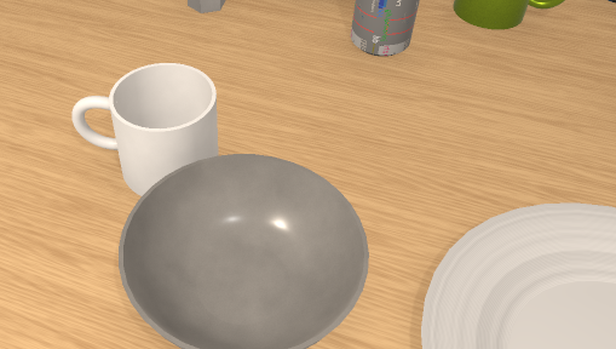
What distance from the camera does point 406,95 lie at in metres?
0.589

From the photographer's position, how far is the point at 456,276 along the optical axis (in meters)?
0.432

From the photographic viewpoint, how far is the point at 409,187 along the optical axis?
50.8 cm

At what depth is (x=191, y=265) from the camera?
17.04 inches

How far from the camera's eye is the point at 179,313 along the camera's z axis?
1.316ft

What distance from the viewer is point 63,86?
561mm

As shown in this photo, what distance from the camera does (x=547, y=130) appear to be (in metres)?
0.569

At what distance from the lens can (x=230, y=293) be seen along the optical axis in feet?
1.383

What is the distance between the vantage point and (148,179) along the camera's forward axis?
1.507 feet
